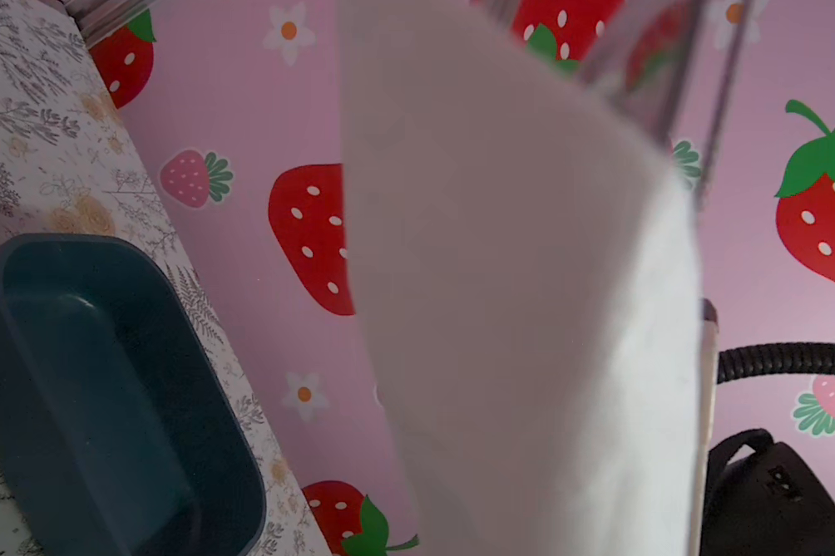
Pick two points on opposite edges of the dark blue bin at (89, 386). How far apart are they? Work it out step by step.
Physical span ~ 16.0 cm
Edges: (2, 470), (211, 369)
Apparent span = sqrt((211 - 2)**2 + (470 - 369)**2) = 232 px
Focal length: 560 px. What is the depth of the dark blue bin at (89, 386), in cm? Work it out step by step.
Distance from the camera = focal length * physical span / apparent span = 560 * 16.0 / 232 = 38.6 cm
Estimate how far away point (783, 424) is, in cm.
63.7
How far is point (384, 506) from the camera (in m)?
0.719
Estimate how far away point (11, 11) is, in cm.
51.7
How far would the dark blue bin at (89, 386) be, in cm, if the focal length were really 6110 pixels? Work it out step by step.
Distance from the camera = focal length * physical span / apparent span = 6110 * 16.0 / 232 = 421.4 cm
